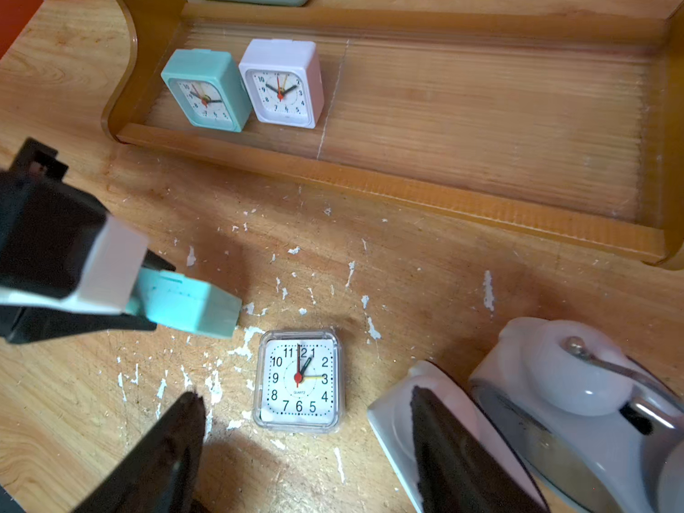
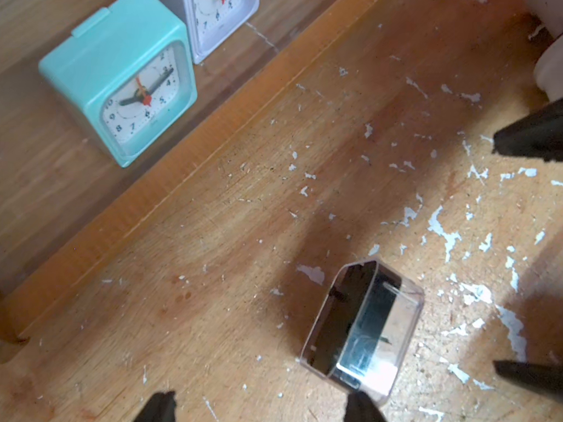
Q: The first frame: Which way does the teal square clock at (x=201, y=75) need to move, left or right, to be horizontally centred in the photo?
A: right
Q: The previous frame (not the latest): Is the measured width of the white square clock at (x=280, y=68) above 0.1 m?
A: no
